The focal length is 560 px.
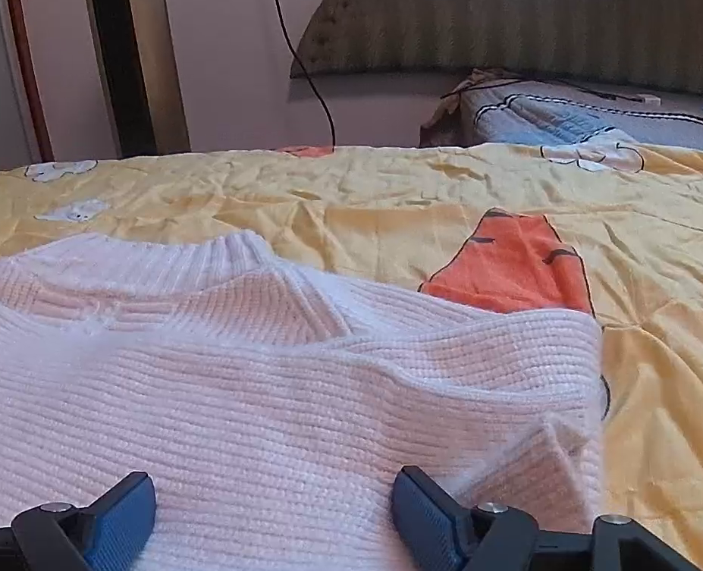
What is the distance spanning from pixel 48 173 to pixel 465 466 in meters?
0.623

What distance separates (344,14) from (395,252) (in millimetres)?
1058

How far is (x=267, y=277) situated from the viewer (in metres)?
0.265

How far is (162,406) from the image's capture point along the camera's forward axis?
180 mm

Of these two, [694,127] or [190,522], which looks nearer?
[190,522]

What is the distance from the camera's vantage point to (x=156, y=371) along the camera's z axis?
196 mm

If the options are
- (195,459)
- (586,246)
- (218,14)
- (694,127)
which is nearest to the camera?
(195,459)

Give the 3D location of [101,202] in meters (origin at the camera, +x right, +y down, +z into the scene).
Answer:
(-0.217, -0.078, 0.461)

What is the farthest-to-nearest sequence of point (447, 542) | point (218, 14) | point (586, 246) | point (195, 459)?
point (218, 14), point (586, 246), point (195, 459), point (447, 542)

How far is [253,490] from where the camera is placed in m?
0.147

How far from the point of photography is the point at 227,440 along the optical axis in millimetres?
165

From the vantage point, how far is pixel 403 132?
1316 mm

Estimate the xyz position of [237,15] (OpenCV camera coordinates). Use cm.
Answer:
(-25.3, -65.8, 123.4)

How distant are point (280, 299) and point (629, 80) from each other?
1.267 m

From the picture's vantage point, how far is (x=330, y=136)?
52.88 inches

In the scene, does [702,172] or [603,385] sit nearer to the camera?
[603,385]

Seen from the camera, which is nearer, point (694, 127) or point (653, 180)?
point (653, 180)

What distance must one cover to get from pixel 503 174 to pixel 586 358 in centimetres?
30.9

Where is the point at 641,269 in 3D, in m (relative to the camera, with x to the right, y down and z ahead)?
(0.166, -0.013, 0.293)

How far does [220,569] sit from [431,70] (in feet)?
4.208

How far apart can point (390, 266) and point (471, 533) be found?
0.225 metres

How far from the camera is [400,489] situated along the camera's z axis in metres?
0.134

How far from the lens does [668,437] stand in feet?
0.577
